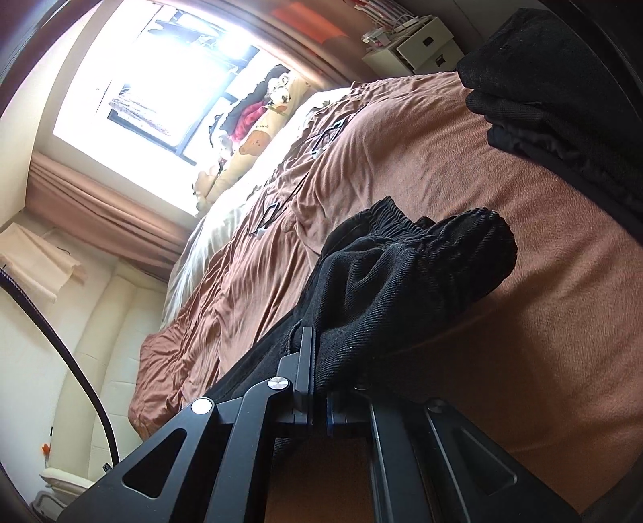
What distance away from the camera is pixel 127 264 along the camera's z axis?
1535mm

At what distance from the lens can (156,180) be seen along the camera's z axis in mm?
1402

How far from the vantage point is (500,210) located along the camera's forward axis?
15.4cm

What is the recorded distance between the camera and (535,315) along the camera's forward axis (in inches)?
4.21

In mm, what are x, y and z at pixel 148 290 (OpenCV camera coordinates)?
(-1200, 125, 1519)

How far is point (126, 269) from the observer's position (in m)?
1.508

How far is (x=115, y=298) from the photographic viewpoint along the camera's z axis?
1.292m

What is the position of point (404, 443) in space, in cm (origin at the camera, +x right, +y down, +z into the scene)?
(2.2, 4.4, 5.2)

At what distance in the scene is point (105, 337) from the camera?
1055 millimetres

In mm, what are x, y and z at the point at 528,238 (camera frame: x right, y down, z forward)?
(142, -23, 127)

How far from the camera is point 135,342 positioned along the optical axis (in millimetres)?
1160

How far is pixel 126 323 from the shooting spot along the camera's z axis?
122.5 centimetres
